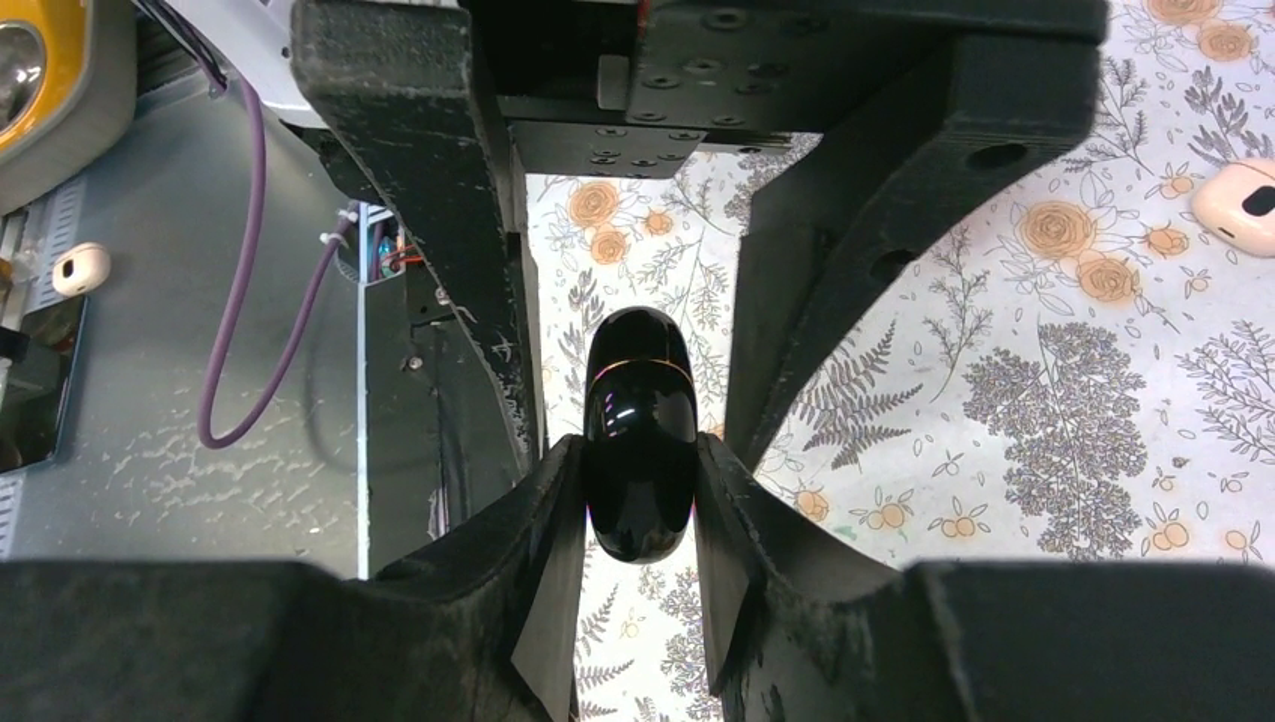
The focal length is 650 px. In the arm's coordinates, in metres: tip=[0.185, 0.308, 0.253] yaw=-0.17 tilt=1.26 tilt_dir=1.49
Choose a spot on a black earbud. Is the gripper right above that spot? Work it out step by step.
Black earbud: pixel (639, 470)
Where the gripper would land: (640, 448)
Error right in the image ≈ 0.006 m
Error up in the image ≈ -0.010 m
Image right, in the arm's axes = (cos(yaw), sin(yaw)) = (cos(-0.17), sin(-0.17)) = (0.986, -0.169)
Image up, in the arm's axes = (-sin(yaw), cos(yaw)) = (0.169, 0.986)
Move = error right · image right + error up · image up = 0.006 · (0.986, -0.169) + (-0.010) · (0.169, 0.986) = (0.004, -0.011) m
Goal = tip + move = (0.185, 0.308) + (0.004, -0.011) = (0.189, 0.297) m
Length of the move = √(0.004² + (-0.011)²) = 0.012 m
Lined up (within 0.02 m)? 0.012 < 0.02, so yes
